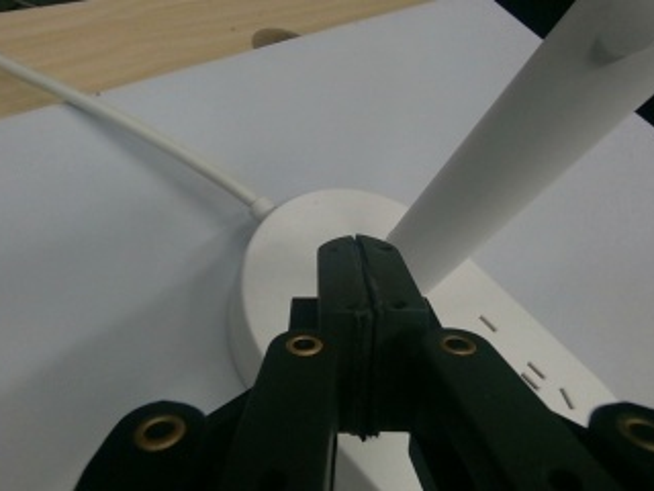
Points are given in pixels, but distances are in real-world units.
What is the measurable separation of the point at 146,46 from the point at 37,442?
0.769ft

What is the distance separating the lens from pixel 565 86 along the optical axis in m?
0.082

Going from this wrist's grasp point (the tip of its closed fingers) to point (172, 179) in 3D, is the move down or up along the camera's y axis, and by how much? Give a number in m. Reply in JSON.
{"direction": "up", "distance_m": 0.036}

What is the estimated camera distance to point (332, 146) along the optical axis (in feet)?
0.803

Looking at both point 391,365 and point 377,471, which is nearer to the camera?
point 391,365

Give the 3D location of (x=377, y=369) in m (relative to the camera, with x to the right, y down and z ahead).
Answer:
(0.009, 0.021, 0.077)

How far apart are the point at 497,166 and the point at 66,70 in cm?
24.3

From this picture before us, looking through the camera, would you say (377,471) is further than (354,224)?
No

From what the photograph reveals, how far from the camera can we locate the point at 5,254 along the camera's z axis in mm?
153

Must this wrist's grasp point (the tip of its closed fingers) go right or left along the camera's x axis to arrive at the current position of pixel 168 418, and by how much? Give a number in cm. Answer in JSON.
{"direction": "left", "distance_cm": 2.7}

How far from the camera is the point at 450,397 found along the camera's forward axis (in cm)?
6.1

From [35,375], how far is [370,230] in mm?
127

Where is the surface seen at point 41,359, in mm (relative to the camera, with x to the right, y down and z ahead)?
(-93, 37, 140)

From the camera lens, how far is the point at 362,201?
0.185 meters

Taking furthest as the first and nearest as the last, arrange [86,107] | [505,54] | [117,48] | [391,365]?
[505,54] > [117,48] > [86,107] > [391,365]

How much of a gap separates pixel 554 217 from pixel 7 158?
0.961 ft

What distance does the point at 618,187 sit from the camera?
328mm

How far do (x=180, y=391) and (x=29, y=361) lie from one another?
49mm

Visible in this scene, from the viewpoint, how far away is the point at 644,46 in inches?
2.83

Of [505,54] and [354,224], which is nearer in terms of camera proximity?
[354,224]

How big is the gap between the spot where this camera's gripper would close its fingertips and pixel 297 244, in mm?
53

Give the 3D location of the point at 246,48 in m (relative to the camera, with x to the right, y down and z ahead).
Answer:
(-0.056, -0.137, 0.304)

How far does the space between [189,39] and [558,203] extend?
0.867ft

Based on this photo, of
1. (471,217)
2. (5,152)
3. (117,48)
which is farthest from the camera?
(117,48)

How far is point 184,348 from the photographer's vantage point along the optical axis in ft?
0.518

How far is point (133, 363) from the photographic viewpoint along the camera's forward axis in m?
0.149

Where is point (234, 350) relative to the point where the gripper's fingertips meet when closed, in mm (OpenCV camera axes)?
(-40, 32, 46)
